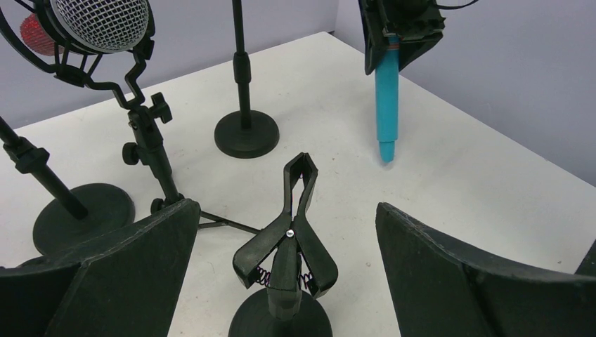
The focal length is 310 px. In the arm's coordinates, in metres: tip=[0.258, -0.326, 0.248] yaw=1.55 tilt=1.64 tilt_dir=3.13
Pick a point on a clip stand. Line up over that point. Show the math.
Clip stand: at (292, 232)
Going straight down, the gripper lands at: (284, 221)
Gap right in the picture ≈ 0.004 m
Gap up in the picture ≈ -0.006 m
Picture right, in the arm's axes = (cos(yaw), sin(yaw)) = (cos(1.55), sin(1.55)) = (0.021, 1.000)
Picture up, in the arm's axes = (-sin(yaw), cos(yaw)) = (-1.000, 0.021)
Move = gap right × picture right + gap up × picture up = 0.004 × (0.021, 1.000) + (-0.006) × (-1.000, 0.021) = (0.006, 0.004) m
New position = tip + move = (0.258, -0.326) + (0.006, 0.004) = (0.264, -0.322) m
Length of the move = √(0.006² + 0.004²) = 0.007 m
Lined up before moving (within 0.02 m)? 0.007 < 0.02, so yes
